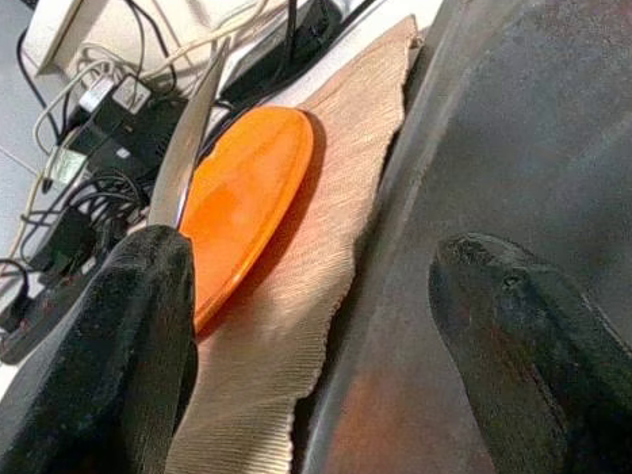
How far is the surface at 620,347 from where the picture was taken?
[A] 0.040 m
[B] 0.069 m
B
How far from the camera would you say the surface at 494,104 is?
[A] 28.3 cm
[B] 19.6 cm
A
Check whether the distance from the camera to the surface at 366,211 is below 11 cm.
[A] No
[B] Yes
A
